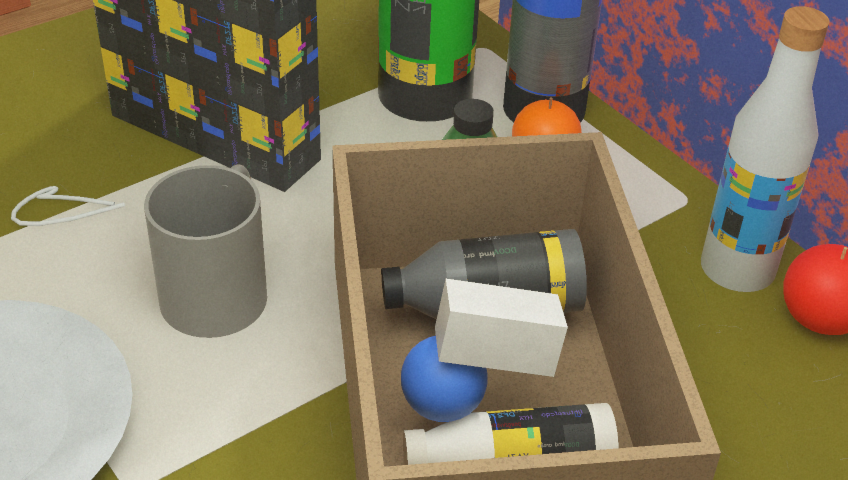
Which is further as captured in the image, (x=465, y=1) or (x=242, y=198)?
(x=465, y=1)

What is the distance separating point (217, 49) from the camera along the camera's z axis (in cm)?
99.2

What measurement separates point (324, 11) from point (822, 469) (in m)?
0.676

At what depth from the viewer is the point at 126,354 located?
0.911 meters

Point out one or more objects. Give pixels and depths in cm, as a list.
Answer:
- ball (440, 384): 79.1 cm
- bottle (514, 434): 80.7 cm

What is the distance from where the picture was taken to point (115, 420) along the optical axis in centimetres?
84.3

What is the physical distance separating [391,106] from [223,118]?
0.556 ft

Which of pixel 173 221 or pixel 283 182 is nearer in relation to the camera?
pixel 173 221

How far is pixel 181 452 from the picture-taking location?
0.847m

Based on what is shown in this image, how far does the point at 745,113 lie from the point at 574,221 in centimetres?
15.6

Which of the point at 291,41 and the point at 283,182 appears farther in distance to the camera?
the point at 283,182

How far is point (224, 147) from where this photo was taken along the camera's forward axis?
1.060 meters

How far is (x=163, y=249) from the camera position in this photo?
2.878 ft

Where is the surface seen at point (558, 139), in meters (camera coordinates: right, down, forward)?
(0.099, -0.074, 0.921)

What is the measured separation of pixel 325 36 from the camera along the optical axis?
4.038ft

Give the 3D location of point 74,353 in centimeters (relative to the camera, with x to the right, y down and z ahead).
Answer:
(-25.0, 8.1, 89.4)

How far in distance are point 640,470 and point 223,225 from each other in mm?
395

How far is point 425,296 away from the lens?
890mm
